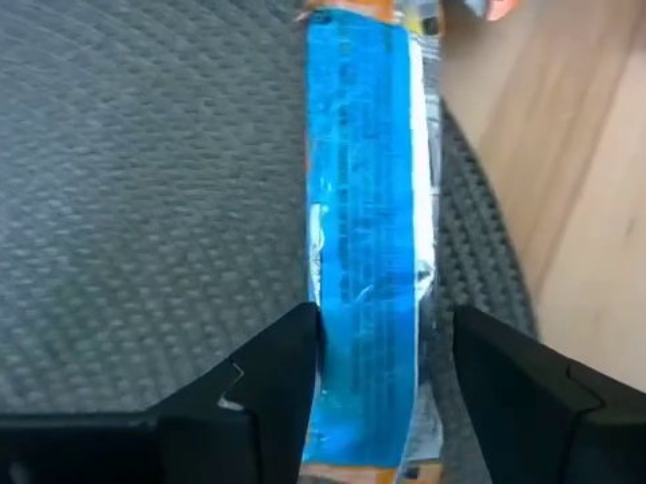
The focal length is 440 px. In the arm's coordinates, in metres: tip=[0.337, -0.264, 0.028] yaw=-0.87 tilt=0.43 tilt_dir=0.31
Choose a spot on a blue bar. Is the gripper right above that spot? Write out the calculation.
Blue bar: at (366, 230)
Where the gripper would land: (386, 321)
Offset right in the picture ≈ -0.008 m
Offset up in the picture ≈ 0.022 m
Picture right, in the arm's axes = (cos(yaw), sin(yaw)) = (cos(-0.87), sin(-0.87)) = (0.645, -0.764)
Picture up, in the arm's axes = (-sin(yaw), cos(yaw)) = (0.764, 0.645)
Move = offset right × picture right + offset up × picture up = -0.008 × (0.645, -0.764) + 0.022 × (0.764, 0.645) = (0.012, 0.020) m
Target = tip + move = (0.337, -0.264) + (0.012, 0.020) = (0.349, -0.244) m
Distance to move = √(0.012² + 0.020²) = 0.023 m
Lined up (within 0.02 m)? 0.023 ≥ 0.02, so no
